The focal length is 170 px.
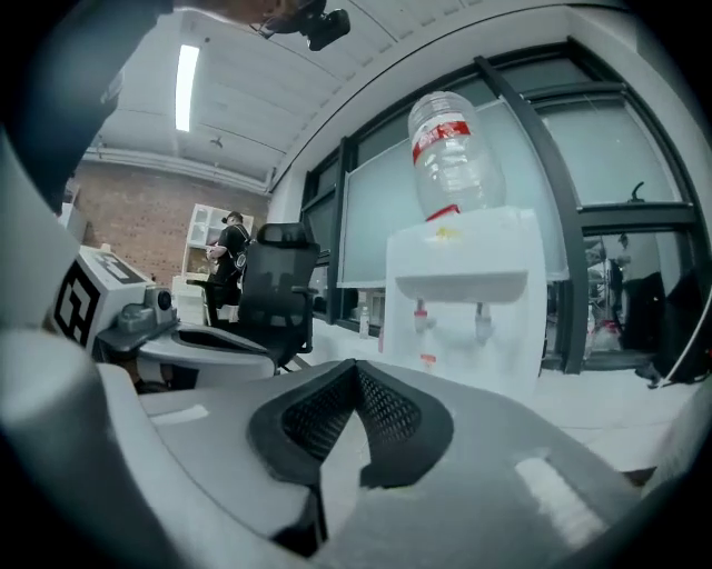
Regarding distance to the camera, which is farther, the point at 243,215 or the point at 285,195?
the point at 243,215

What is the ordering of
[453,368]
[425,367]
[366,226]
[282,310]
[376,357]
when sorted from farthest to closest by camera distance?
1. [366,226]
2. [282,310]
3. [376,357]
4. [425,367]
5. [453,368]

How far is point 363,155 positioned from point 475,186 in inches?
70.40

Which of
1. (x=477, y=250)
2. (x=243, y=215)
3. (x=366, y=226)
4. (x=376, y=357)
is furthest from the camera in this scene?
(x=243, y=215)

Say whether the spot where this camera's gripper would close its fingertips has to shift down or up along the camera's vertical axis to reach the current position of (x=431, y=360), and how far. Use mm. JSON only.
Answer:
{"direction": "down", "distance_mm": 112}

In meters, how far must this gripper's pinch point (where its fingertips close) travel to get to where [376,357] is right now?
0.777

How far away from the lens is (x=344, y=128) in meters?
1.548

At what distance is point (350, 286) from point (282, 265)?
2.112 feet

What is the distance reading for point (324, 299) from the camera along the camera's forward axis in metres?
1.779

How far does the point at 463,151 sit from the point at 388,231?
95.4 centimetres

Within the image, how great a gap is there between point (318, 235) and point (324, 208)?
0.343m

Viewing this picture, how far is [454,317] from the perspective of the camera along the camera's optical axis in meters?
0.281

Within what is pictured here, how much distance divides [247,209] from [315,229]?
1.649 metres

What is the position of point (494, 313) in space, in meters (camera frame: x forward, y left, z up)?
(0.229, -0.227, -0.059)

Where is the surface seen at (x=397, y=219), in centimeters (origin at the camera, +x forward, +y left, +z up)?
(118.4, -30.1, 43.7)

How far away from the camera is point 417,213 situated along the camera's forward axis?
1.063 metres

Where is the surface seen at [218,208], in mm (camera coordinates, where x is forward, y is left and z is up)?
(2259, 2351, 1195)

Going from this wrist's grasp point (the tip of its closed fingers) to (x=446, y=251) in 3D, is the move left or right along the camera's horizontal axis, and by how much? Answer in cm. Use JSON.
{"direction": "right", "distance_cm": 16.3}

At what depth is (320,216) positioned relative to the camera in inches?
79.16

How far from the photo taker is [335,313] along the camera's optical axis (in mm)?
1540

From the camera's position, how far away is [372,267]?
4.376 ft

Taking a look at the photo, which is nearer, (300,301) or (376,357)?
(376,357)

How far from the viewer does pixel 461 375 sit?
253 mm

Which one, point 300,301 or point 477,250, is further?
point 300,301

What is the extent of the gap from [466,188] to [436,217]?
0.305 feet

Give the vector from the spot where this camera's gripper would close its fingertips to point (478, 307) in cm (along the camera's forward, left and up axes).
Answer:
(10.6, -18.5, 1.1)

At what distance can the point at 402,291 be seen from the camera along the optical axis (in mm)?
354
